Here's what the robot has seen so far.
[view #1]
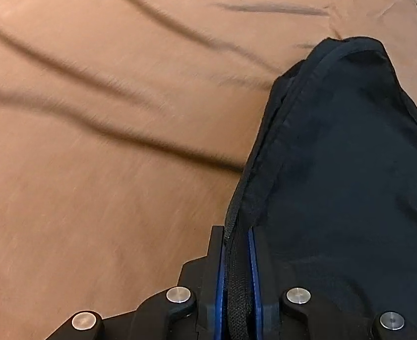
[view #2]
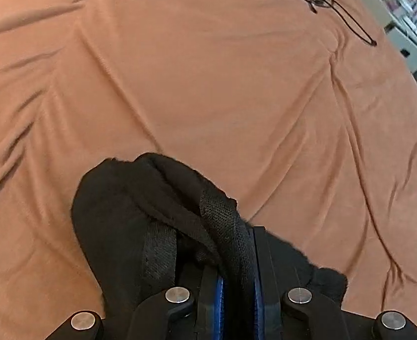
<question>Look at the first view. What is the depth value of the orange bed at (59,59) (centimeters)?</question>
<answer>17.8 cm</answer>
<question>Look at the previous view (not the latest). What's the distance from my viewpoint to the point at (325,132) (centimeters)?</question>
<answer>21.3 cm</answer>
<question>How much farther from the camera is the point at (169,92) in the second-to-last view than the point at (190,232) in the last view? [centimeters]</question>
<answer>9.6 cm</answer>
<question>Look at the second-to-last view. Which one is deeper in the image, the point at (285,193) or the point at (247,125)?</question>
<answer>The point at (247,125)</answer>
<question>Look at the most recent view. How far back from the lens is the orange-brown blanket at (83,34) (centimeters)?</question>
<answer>26.3 cm</answer>
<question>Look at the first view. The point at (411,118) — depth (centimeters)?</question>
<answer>27.7 cm</answer>
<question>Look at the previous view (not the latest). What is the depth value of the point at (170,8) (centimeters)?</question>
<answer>23.1 cm</answer>
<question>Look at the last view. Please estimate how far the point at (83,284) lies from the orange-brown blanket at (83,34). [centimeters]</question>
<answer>22.6 cm</answer>
